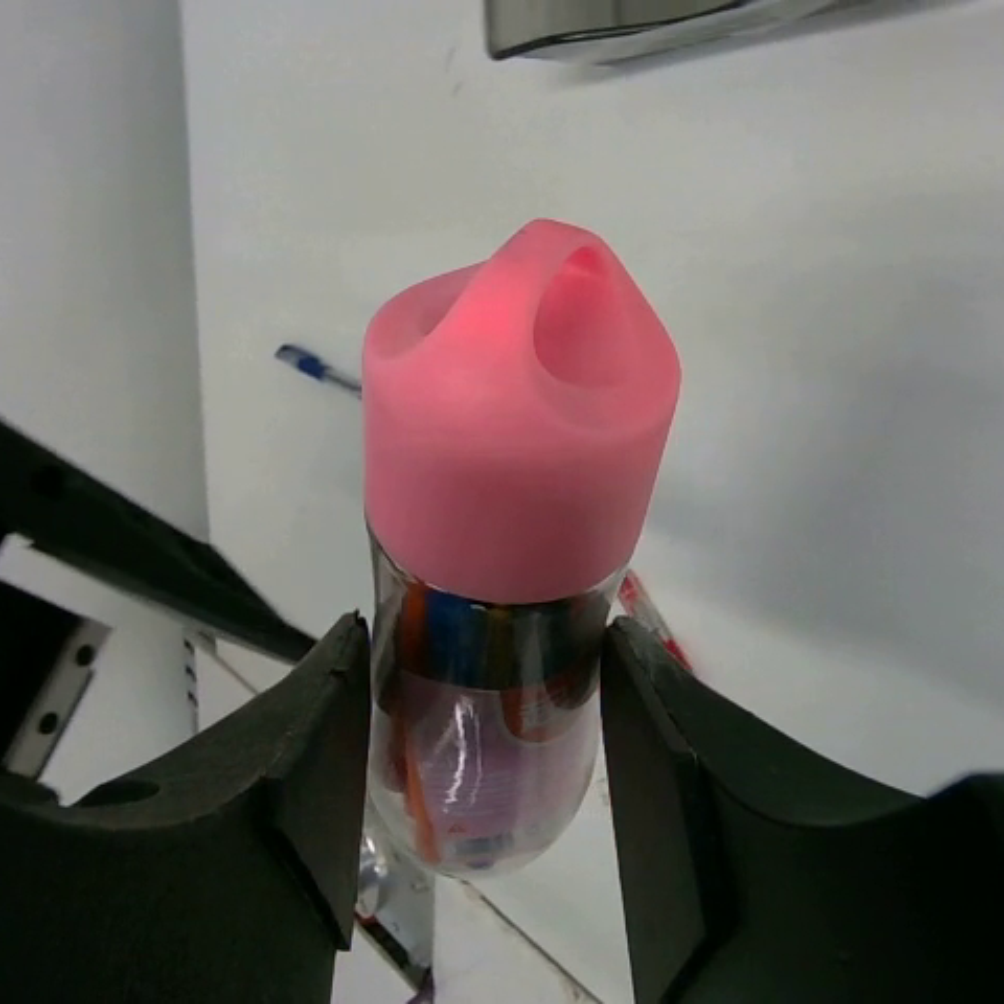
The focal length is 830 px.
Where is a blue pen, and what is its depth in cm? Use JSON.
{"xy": [298, 356], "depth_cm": 57.0}
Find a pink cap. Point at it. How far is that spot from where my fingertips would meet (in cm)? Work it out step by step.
Where the fingertips would meet: at (491, 632), depth ≈ 14.9 cm
Pink cap: at (521, 375), depth ≈ 9.7 cm
Forward = object depth - fingertip depth = 9.7 - 14.9 = -5.2 cm
Right of the fingertips ≈ 0.5 cm
Down from the fingertips ≈ -3.8 cm
Straight-line distance = √(forward² + right² + down²) = √((-5.2)² + 0.5² + (-3.8)²) = 6.5 cm
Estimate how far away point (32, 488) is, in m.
0.18
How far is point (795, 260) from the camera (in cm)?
29.5
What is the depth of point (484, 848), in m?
0.15
